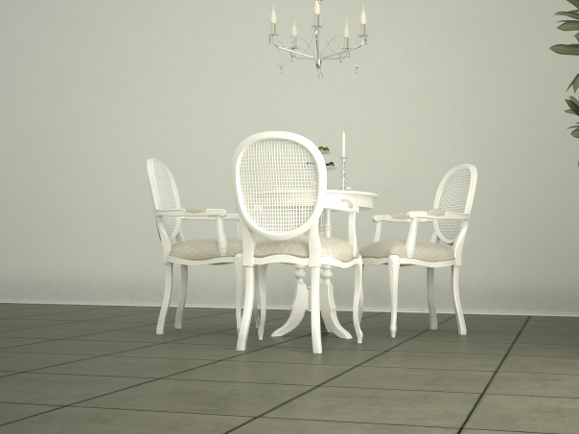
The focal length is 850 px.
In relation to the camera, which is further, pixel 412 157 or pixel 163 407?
pixel 412 157

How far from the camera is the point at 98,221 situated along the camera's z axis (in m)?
8.09

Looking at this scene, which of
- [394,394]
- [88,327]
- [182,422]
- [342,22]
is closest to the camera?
[182,422]

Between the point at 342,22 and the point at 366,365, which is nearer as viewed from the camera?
the point at 366,365

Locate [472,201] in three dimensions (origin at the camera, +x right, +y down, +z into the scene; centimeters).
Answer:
(111, -9, 509)

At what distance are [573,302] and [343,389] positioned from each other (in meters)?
4.30

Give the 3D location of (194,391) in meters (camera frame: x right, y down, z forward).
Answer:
(-0.32, 0.59, 2.93)

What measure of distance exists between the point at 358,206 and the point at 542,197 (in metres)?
2.66

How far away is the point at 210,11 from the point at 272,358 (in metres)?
4.78

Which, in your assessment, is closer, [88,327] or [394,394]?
[394,394]

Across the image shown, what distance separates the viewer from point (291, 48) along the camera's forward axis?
17.3 ft

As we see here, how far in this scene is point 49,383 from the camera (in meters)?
3.11

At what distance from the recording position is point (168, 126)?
792cm

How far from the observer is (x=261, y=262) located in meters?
4.21

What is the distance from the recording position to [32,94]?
8386mm

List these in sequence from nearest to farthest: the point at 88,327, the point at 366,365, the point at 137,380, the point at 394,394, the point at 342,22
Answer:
the point at 394,394, the point at 137,380, the point at 366,365, the point at 88,327, the point at 342,22

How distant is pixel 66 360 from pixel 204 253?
4.43 feet

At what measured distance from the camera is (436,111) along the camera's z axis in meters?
7.14

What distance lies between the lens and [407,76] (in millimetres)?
7229

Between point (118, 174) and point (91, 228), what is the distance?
0.57 metres

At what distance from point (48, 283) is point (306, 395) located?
5.87 metres

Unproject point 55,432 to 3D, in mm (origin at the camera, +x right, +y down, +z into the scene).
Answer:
(-603, 556, 2262)

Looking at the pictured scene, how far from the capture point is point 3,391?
2944 millimetres
